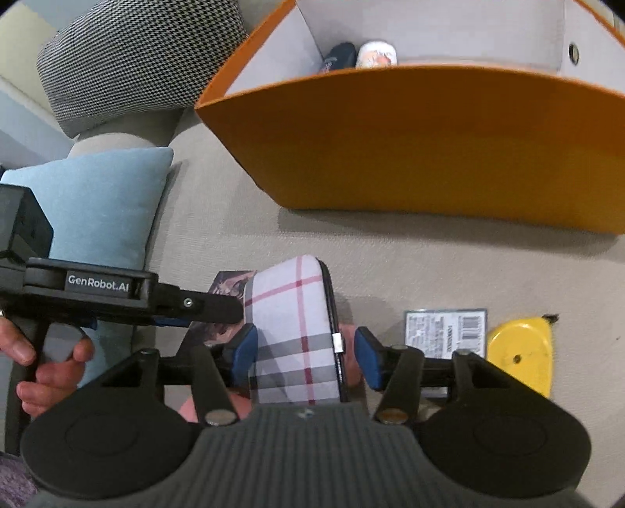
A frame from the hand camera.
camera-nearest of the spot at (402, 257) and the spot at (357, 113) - the spot at (357, 113)
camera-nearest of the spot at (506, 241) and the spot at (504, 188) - the spot at (504, 188)
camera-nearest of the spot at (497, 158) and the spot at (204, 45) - the spot at (497, 158)
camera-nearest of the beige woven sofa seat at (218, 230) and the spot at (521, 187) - the spot at (521, 187)
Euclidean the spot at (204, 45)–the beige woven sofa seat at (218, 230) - 24.4cm
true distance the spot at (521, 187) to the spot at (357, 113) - 10.9cm
